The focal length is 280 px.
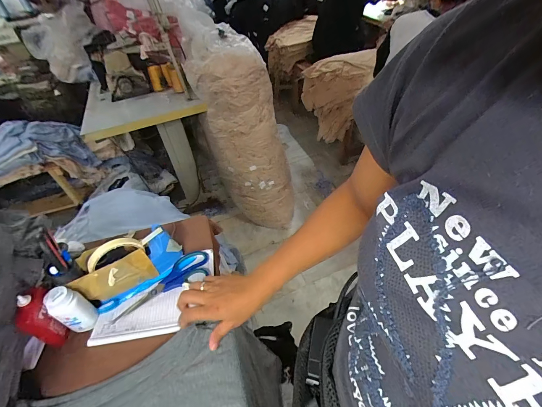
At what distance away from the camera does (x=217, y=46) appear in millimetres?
1134

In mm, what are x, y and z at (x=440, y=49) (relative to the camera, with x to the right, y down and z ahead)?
(113, -102, 185)

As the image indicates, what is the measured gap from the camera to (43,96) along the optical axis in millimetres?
1553

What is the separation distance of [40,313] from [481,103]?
0.583m

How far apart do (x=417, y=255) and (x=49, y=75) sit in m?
2.044

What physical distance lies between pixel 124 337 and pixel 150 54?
1148mm

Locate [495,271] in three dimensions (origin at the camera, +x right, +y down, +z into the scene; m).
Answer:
(0.115, 0.035, 0.142)

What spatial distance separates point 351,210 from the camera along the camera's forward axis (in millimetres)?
413

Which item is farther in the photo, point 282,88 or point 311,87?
point 282,88

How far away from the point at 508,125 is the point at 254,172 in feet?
4.297

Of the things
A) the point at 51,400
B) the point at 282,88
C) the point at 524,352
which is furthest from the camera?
the point at 282,88

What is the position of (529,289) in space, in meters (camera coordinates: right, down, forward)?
(0.122, 0.040, 0.130)

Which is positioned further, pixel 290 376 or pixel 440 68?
pixel 290 376

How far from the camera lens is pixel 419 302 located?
17.2 cm

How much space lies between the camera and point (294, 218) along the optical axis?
1.801 m

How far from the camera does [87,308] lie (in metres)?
0.458

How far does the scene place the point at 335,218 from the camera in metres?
0.417

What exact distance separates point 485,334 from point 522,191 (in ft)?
0.243

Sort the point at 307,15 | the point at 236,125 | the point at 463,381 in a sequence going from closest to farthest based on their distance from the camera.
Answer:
the point at 463,381
the point at 236,125
the point at 307,15

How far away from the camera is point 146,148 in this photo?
6.215 ft

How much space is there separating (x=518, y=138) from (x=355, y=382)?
0.790 feet

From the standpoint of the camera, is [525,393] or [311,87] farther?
[311,87]

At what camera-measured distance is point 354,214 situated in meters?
0.414
